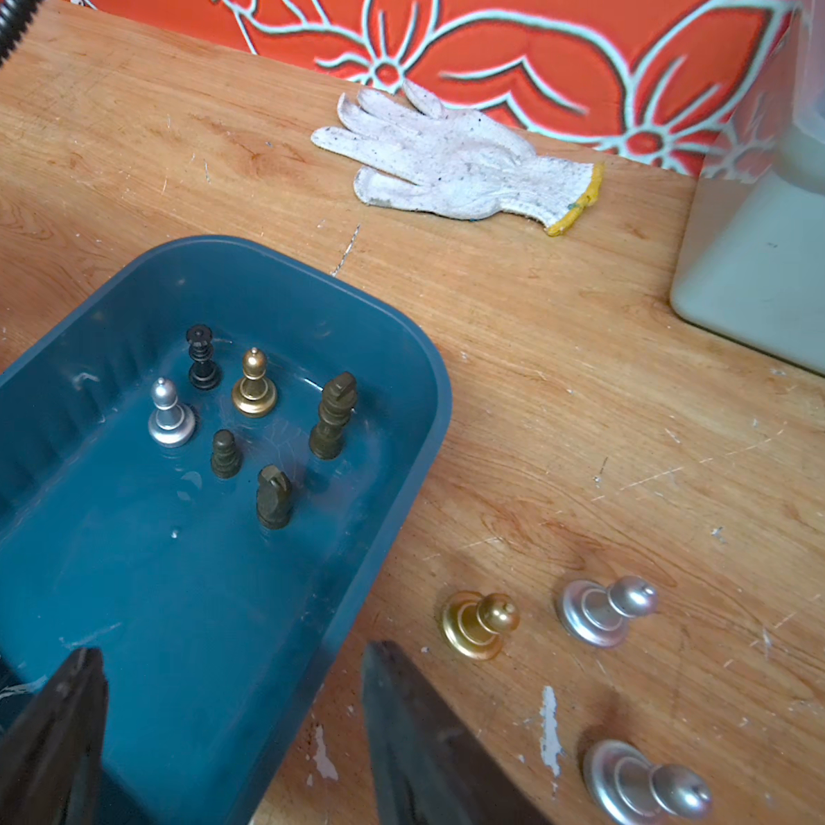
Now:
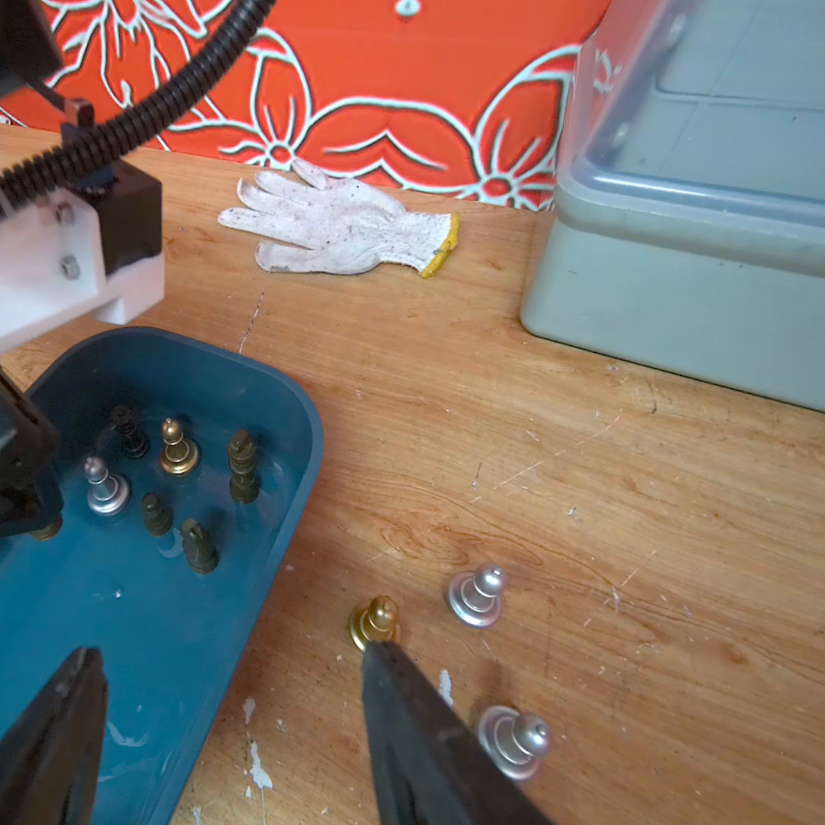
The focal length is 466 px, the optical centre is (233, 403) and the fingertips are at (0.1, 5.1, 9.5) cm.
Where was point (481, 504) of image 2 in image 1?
[604, 504]
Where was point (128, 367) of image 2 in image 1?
[212, 283]
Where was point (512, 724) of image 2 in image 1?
[649, 771]
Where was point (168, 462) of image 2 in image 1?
[241, 399]
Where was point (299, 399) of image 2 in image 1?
[422, 349]
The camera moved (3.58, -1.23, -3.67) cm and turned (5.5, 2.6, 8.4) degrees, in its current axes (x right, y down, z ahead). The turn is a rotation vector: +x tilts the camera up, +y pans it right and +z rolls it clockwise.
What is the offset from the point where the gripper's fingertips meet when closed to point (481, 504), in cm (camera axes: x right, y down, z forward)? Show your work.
Match in image 1: (604, 504)
Lens distortion: small
Without the rotation = (604, 504) rotated by (-5.5, -2.6, -8.4) degrees = (591, 494)
Disparity in x = 591 − 481 = 110 px
Pixels from centre = 591 − 233 = 358 px
Depth = (focal length × move right − pixels from centre × move ahead) / disparity = (466 × 3.58 − 358 × (-3.67)) / 110 = (1668.28 − (-1313.86)) / 110 = 2982.14 / 110 = 27.1 cm
Right of the camera ≈ 14.5 cm
Down from the camera ≈ 5.5 cm
From the fingertips = (right, down, depth) − fingertips = (14.5, 5.5, 27.1) − (0.1, 5.1, 9.5) = (14.4, 0.4, 17.6) cm
Would the fingertips close on that exact spot? no
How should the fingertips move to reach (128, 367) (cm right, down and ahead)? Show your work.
Match in image 1: (212, 283)
Lens distortion: small
Without the rotation = (212, 283) rotated by (-5.5, -2.6, -8.4) degrees = (178, 335)
Disparity in x = 178 − 128 = 50 px
Pixels from centre = 178 − 233 = -55 px
Depth = (focal length × move right − pixels from centre × move ahead) / disparity = (466 × 3.58 − (-55) × (-3.67)) / 50 = (1668.28 − 201.85) / 50 = 1466.43 / 50 = 29.3 cm
Right of the camera = (x − centre x) × depth / focal length = (128 − 233) × 29.3 / 466 = -6.6 cm
Down from the camera = (y − centre y) × depth / focal length = (367 − 403) × 29.3 / 466 = -2.3 cm
From the fingertips = (right, down, depth) − fingertips = (-6.6, -2.3, 29.3) − (0.1, 5.1, 9.5) = (-6.7, -7.4, 19.8) cm
Would the fingertips close on that exact spot? no
